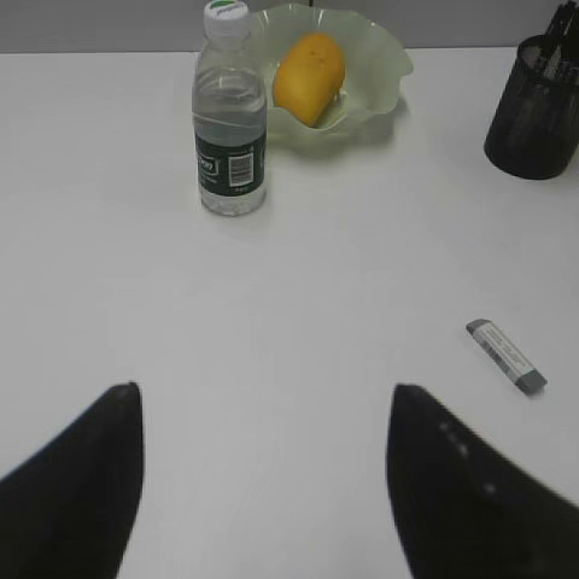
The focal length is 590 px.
### How far should you strafe to line up with the grey-tipped eraser?
right 17.4 centimetres

### Along the direction of approach, how far does the grey-tipped eraser lie ahead of the tips?
about 26.8 centimetres

